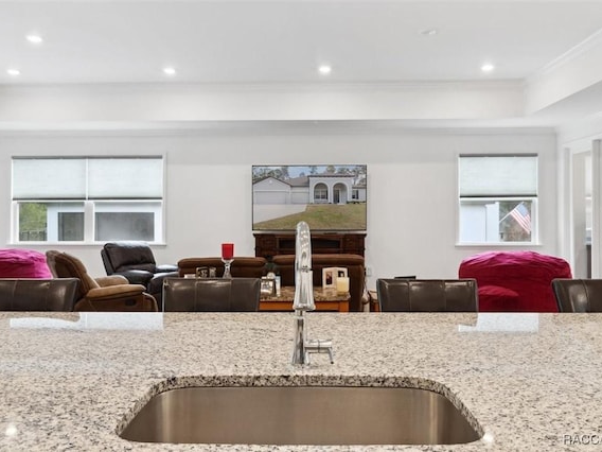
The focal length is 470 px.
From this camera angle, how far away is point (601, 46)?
13.5 feet

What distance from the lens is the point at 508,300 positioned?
3510 millimetres

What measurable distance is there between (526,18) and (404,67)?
1.44m

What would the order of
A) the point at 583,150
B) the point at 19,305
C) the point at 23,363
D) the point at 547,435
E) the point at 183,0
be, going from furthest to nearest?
1. the point at 583,150
2. the point at 183,0
3. the point at 19,305
4. the point at 23,363
5. the point at 547,435

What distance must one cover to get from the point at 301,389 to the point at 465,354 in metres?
0.41

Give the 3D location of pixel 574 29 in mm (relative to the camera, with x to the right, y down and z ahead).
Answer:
(2372, -1703, 4030)

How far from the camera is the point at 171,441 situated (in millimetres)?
941

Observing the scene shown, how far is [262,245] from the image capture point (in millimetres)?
6423

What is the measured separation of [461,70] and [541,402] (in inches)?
198

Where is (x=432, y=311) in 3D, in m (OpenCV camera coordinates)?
(0.54, 0.35, 1.90)

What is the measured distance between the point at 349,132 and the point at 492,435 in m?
6.09

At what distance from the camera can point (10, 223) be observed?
6.82 m

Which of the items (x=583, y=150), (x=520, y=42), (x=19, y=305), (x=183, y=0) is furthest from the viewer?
(x=583, y=150)

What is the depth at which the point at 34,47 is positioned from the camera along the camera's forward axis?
4.56 meters

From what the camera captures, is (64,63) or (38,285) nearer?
(38,285)

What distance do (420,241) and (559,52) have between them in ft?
9.56

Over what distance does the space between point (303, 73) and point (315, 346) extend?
15.7 ft

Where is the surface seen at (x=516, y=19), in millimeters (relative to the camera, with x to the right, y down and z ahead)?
(1798, -1719, 3880)

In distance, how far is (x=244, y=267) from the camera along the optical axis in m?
3.97

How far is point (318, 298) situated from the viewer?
136 inches

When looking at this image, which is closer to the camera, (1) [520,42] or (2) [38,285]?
(2) [38,285]

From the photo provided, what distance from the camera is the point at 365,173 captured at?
647 cm

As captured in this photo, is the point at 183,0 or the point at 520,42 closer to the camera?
the point at 183,0
